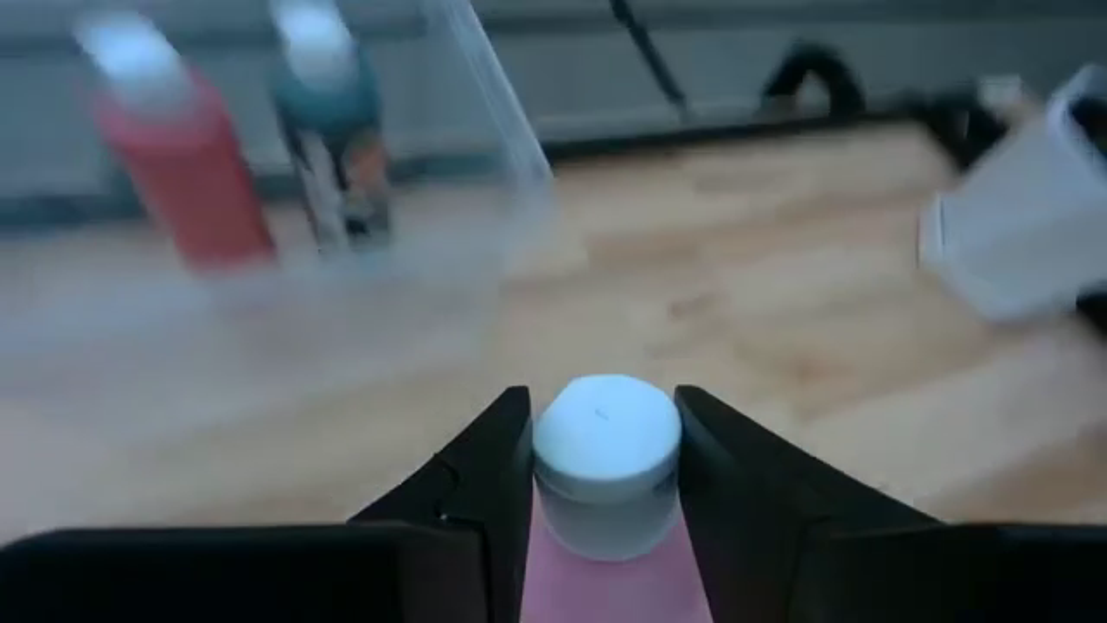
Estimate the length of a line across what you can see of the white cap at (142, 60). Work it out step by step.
Physical span ≈ 2.9 cm
Endpoints: (107, 83), (170, 43)
Span in the image = sqrt((170 - 107)^2 + (83 - 43)^2) = 75 px
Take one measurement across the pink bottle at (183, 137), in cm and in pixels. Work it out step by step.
Physical span ≈ 4.6 cm
Endpoints: (128, 170), (226, 112)
Span in the image = sqrt((226 - 128)^2 + (170 - 112)^2) = 114 px
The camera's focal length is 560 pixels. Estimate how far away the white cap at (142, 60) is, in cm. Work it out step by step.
Distance from the camera = focal length * physical span / span in the image = 560 * 2.9 / 75 = 21.7 cm
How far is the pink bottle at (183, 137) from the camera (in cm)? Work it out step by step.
Distance from the camera = focal length * physical span / span in the image = 560 * 4.6 / 114 = 22.6 cm
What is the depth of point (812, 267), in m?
0.452
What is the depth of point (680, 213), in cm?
45.3
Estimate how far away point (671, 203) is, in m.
0.457
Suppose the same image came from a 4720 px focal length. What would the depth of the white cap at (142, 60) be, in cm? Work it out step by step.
Distance from the camera = focal length * physical span / span in the image = 4720 * 2.9 / 75 = 182.5 cm
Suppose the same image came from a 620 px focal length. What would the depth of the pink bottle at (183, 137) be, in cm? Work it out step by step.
Distance from the camera = focal length * physical span / span in the image = 620 * 4.6 / 114 = 25.0 cm
